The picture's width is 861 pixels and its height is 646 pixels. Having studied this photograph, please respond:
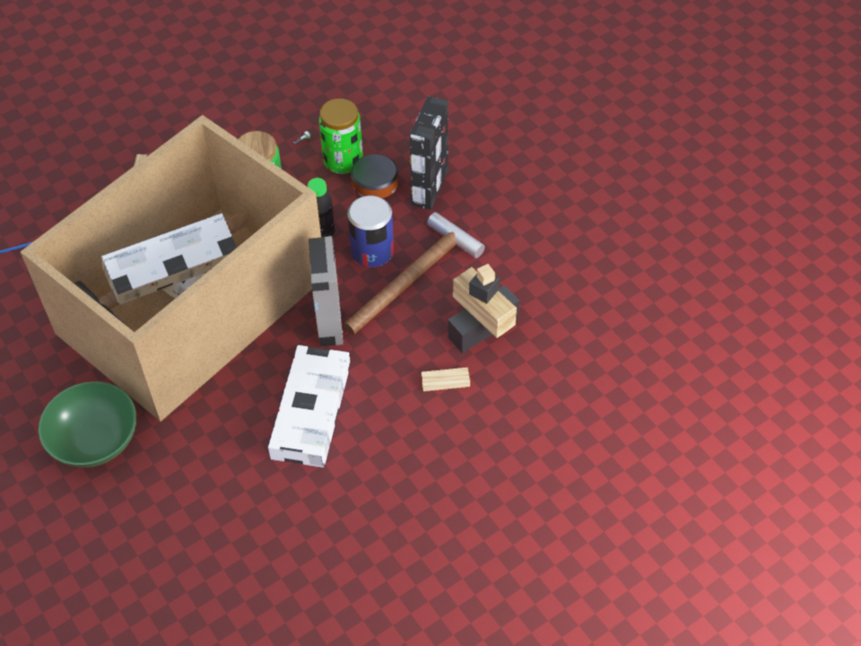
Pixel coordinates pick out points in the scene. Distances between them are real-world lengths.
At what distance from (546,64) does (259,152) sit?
630mm

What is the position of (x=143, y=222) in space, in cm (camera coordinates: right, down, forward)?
(-47.8, -16.6, 215.7)

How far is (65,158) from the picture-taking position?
238.8cm

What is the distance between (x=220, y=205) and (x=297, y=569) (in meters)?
0.71

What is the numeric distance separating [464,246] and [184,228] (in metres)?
0.48

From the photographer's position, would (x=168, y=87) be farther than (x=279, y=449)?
Yes

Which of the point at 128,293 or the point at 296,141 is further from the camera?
the point at 296,141

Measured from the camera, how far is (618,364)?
211.6 cm

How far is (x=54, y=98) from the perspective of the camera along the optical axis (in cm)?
247.8

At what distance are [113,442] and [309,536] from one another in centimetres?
35.5

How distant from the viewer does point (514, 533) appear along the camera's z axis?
6.375 ft

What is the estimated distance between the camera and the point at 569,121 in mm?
2432

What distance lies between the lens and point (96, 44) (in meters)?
2.56

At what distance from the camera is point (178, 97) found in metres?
2.48

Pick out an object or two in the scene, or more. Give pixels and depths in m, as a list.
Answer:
- can (370,231): 2.150 m

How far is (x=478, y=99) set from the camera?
246.7 centimetres

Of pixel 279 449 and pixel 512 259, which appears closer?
pixel 279 449

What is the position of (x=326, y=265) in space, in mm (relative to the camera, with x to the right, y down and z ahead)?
(-161, -90, 2020)
